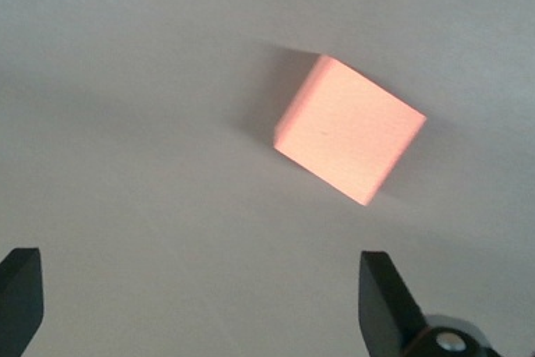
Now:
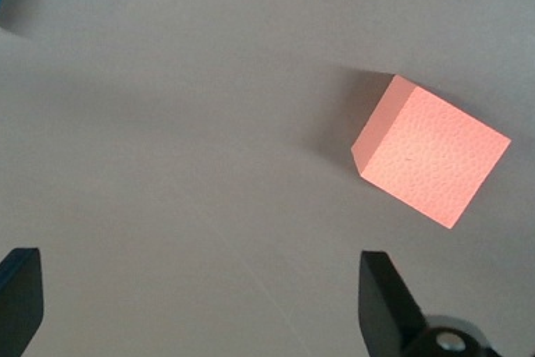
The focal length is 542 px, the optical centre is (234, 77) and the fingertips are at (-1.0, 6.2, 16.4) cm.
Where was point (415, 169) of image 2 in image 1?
[330, 142]
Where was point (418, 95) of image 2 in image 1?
[342, 73]
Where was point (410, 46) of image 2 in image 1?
[338, 27]
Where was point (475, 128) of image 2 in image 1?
[392, 105]
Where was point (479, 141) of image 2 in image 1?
[395, 118]
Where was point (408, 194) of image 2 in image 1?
[325, 170]
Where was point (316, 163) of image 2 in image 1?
[242, 141]
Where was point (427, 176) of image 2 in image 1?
[343, 152]
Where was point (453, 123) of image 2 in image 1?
[372, 100]
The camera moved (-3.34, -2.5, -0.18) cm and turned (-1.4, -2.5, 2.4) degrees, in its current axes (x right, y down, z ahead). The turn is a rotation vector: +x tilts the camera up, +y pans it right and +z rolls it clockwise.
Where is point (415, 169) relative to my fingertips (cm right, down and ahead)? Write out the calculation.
In image 1: (330, 142)
Lens distortion: small
With the camera's turn undone = (330, 142) rotated by (1.4, 2.5, -2.4) degrees = (357, 125)
Shift in x = 357 - 415 = -58 px
Pixels from centre = 357 - 234 = 123 px
Depth = (focal length * move right - pixels from centre * move ahead) / shift = (542 * (-3.34) - 123 * (-0.18)) / (-58) = (-1810.28 - (-22.14)) / (-58) = -1788.14 / (-58) = 30.8 cm
Right of the camera = (x - centre x) * depth / focal length = (415 - 234) * 30.8 / 542 = 10.3 cm
Down from the camera = (y - centre y) * depth / focal length = (169 - 77) * 30.8 / 542 = 5.2 cm
Offset = (right, down, depth) - fingertips = (10.3, 5.2, 30.8) - (-1.0, 6.2, 16.4) = (11.3, -1.0, 14.4) cm
Between the fingers? no
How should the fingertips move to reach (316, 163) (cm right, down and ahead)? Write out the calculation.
In image 1: (242, 141)
Lens distortion: small
With the camera's turn undone = (242, 141) rotated by (1.4, 2.5, -2.4) degrees = (268, 127)
Shift in x = 268 - 316 = -48 px
Pixels from centre = 268 - 234 = 34 px
Depth = (focal length * move right - pixels from centre * move ahead) / shift = (542 * (-3.34) - 34 * (-0.18)) / (-48) = (-1810.28 - (-6.12)) / (-48) = -1804.16 / (-48) = 37.6 cm
Right of the camera = (x - centre x) * depth / focal length = (316 - 234) * 37.6 / 542 = 5.7 cm
Down from the camera = (y - centre y) * depth / focal length = (163 - 77) * 37.6 / 542 = 6.0 cm
Offset = (right, down, depth) - fingertips = (5.7, 6.0, 37.6) - (-1.0, 6.2, 16.4) = (6.7, -0.2, 21.2) cm
Between the fingers? no
